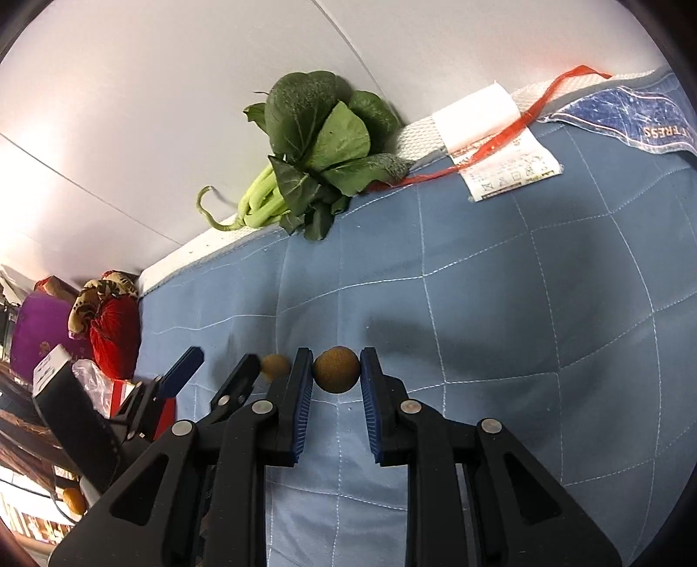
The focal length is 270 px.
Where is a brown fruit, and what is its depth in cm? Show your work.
Location: (337, 367)
Edges: (326, 350), (347, 390)
Size in the image = √((347 - 326)² + (390 - 350)²) = 45 px
Actual size ≈ 2.0 cm
Distance = focal length × actual size / size in the image = 270 × 2.0 / 45 = 12.0 cm
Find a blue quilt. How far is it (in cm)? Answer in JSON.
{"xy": [543, 308], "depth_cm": 10.9}
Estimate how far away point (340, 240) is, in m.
0.210
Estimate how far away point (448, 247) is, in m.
0.154
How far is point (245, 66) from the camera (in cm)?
15.6
